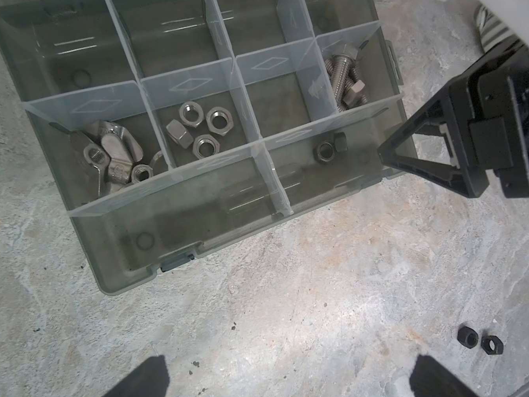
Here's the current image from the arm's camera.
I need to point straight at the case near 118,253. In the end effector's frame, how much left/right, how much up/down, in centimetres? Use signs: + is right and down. [-14.9, 4.3]
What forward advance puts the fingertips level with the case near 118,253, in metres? 0.135
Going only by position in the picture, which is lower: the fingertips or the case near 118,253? the fingertips
